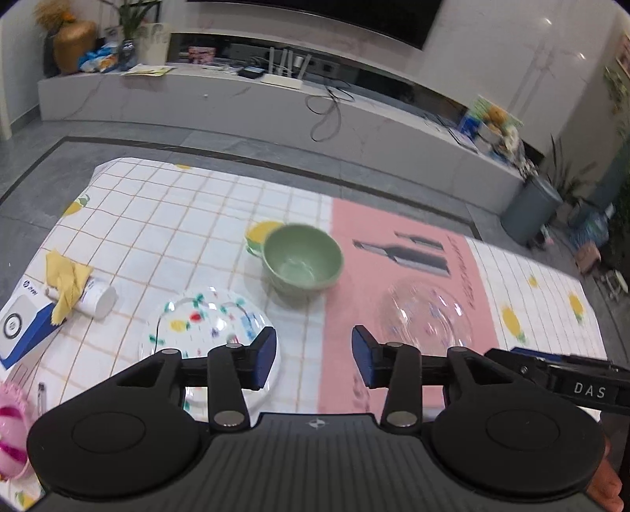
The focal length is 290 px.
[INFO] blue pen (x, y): Blue pen not visible.
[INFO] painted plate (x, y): (204,321)
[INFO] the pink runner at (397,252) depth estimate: 46cm.
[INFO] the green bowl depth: 37cm.
